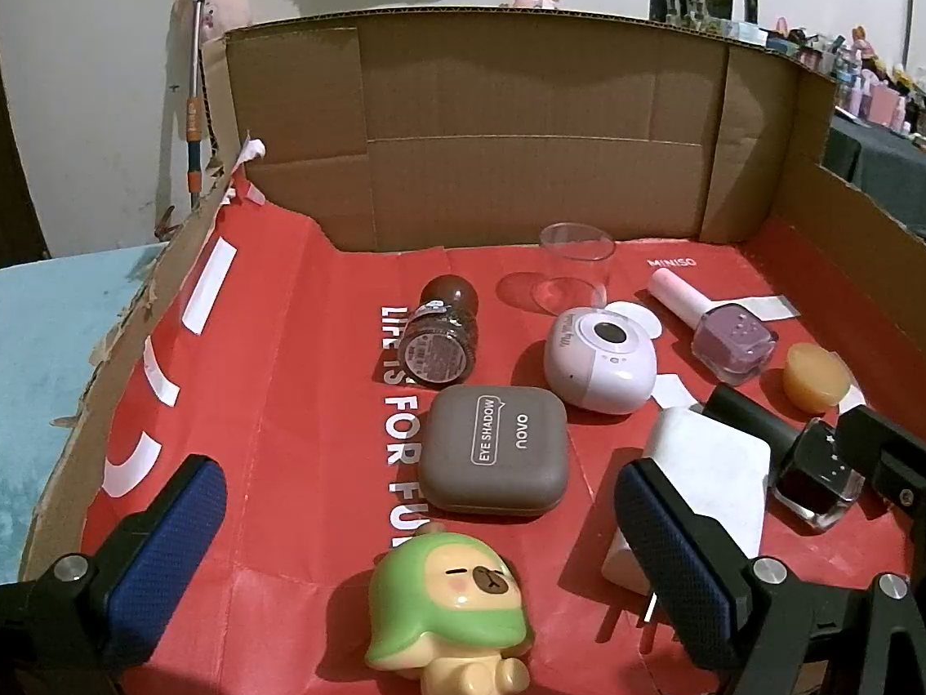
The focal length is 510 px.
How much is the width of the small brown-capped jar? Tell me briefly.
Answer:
Close to 0.029 m.
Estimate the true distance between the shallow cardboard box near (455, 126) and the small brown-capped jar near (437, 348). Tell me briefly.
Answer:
Somewhere around 0.129 m.
